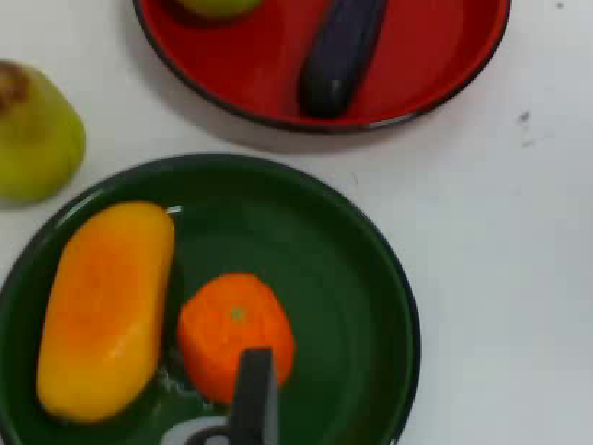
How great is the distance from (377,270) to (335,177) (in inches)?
3.28

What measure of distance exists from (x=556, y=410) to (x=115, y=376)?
0.238 meters

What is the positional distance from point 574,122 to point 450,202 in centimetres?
10.5

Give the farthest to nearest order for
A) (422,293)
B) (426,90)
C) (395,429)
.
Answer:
(426,90)
(422,293)
(395,429)

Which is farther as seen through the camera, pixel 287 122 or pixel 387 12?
pixel 387 12

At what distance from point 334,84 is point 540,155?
14.0 cm

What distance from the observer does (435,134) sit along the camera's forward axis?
558 millimetres

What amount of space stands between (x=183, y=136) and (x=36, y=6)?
0.142m

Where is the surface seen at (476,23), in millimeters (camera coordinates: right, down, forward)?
(118, -130, 579)

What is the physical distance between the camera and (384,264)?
478 mm

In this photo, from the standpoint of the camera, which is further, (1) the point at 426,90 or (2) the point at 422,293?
(1) the point at 426,90

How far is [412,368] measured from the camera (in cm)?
45.6

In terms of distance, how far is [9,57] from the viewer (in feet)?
1.897

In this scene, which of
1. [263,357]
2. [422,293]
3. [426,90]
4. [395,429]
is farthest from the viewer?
[426,90]

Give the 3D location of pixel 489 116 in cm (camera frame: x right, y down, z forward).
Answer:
(12.4, -6.8, 56.6)

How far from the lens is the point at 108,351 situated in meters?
0.434

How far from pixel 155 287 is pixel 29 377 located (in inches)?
3.14

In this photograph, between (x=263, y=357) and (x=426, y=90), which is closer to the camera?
(x=263, y=357)

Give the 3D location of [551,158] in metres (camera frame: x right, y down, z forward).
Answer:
(0.161, -0.040, 0.553)

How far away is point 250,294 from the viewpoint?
0.455 meters

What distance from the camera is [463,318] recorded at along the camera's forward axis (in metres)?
0.500

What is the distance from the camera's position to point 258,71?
57.4cm

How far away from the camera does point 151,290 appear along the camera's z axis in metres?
0.455
